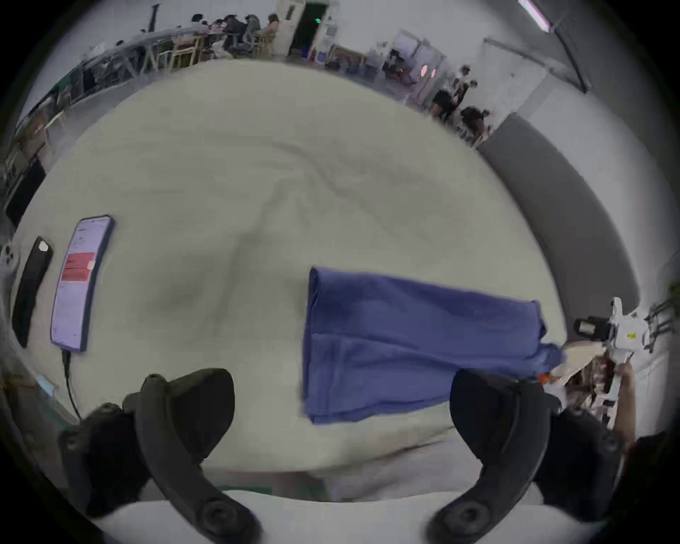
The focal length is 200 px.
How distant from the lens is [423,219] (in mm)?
343

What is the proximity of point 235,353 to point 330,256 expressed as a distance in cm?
14.4

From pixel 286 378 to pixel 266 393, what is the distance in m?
0.023

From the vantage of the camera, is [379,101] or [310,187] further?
[379,101]

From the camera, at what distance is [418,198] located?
1.208ft

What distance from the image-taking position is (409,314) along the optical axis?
0.239m

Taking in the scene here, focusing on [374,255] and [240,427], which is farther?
[374,255]

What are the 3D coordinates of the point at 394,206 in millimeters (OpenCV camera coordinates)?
(91, -112, 322)

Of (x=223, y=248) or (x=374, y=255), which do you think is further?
(x=374, y=255)

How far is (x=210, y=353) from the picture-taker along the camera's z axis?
0.143 metres

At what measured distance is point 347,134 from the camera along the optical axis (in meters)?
0.395

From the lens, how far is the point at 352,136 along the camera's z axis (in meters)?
0.397

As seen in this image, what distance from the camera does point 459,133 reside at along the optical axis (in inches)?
161.53

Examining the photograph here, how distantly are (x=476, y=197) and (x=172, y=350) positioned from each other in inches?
31.86

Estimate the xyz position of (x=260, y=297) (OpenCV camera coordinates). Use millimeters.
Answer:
(-76, 24, 182)

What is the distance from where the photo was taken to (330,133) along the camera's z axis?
0.369 m

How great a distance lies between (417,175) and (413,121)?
59.7cm

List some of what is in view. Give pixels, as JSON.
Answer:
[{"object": "dark phone", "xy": [30, 291]}, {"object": "lit phone", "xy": [78, 284]}, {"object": "shirt", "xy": [404, 343]}]
